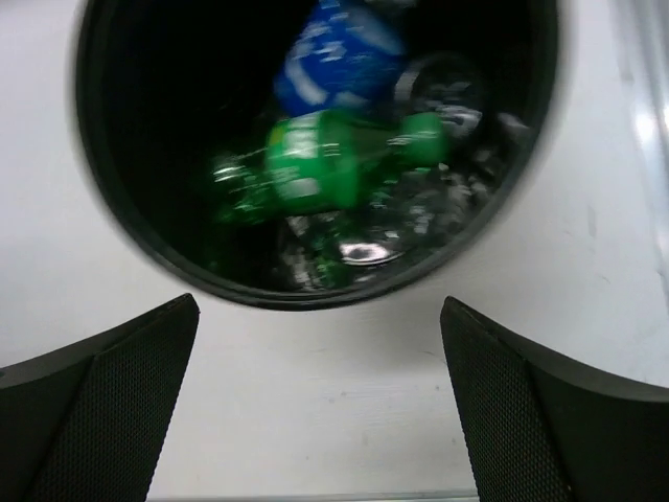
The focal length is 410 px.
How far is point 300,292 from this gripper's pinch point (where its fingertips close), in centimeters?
4.1

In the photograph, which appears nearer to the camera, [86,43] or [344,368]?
[86,43]

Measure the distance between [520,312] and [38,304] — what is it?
1.880ft

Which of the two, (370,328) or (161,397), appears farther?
(370,328)

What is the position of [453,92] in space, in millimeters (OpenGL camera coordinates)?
(75, 104, -257)

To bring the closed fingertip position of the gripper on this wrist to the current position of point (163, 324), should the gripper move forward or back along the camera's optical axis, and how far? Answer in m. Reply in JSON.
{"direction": "back", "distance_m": 0.028}

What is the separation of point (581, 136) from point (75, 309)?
609 millimetres

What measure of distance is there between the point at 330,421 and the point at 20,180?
1.622 feet

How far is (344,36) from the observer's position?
0.752 feet

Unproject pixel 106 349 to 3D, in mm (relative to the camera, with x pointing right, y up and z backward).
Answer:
(-52, -21, -93)

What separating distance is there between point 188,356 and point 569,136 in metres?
0.429

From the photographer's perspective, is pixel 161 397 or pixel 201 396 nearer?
pixel 161 397

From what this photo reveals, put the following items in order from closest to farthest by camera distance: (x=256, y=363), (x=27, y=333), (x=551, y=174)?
(x=551, y=174) < (x=256, y=363) < (x=27, y=333)

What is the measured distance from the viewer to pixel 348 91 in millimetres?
239

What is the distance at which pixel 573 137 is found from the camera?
0.413 meters

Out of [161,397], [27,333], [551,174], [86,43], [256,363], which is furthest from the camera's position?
[27,333]

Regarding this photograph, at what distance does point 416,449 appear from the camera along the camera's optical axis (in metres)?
0.429

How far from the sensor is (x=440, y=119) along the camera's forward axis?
254 mm

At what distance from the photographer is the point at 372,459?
17.17 inches

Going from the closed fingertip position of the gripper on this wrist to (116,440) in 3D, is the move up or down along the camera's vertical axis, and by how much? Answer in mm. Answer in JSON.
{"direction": "down", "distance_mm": 27}

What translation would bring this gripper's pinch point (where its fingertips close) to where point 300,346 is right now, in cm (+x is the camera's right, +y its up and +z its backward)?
(-3.2, -8.2, -30.4)

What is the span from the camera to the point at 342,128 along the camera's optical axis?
0.774 ft

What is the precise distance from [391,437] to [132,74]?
1.311ft

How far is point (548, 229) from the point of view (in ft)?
1.359

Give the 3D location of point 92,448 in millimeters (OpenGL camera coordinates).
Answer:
(-52, -41, -87)

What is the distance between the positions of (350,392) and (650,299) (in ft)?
1.030

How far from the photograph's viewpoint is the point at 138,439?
106 mm
